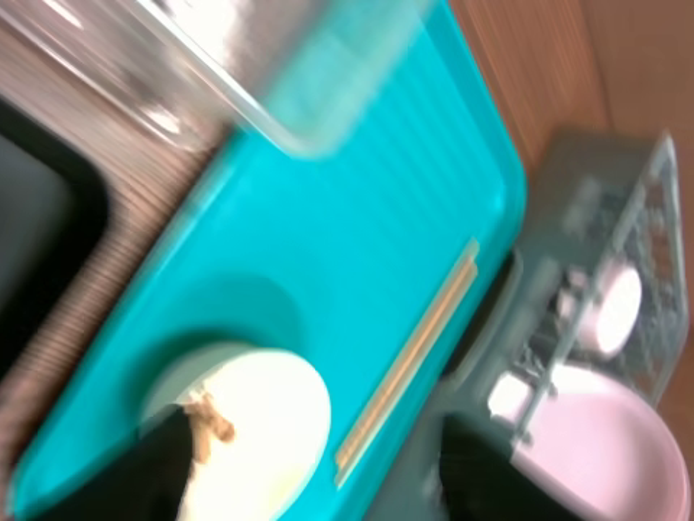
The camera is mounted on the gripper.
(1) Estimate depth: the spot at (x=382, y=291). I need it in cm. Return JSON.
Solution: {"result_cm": 37.9}
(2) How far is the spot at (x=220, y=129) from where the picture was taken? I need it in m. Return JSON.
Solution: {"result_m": 0.249}
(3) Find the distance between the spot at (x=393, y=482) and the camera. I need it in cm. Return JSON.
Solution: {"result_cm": 42.8}
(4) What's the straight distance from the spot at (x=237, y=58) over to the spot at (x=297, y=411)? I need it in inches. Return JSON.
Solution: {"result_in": 8.4}
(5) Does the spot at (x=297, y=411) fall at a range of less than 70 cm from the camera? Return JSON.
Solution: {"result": true}
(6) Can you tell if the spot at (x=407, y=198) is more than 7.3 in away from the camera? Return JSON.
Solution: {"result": true}
